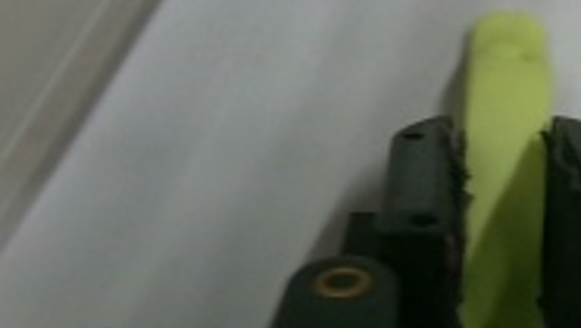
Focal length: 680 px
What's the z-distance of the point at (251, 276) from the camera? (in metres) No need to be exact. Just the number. 0.11
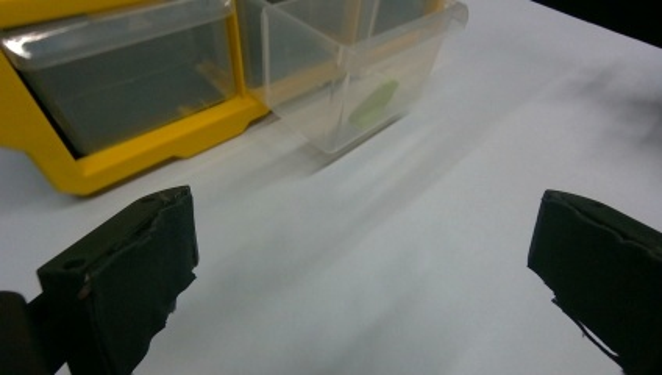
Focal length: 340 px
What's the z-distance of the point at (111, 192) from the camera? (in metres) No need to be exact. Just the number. 0.22
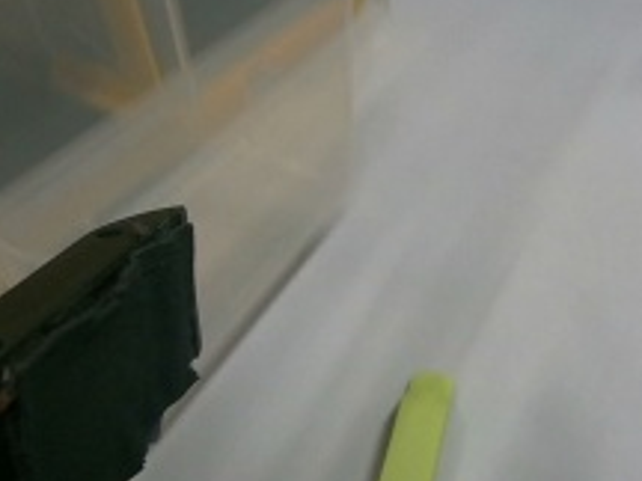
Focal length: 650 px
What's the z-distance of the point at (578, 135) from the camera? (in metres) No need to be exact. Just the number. 0.27
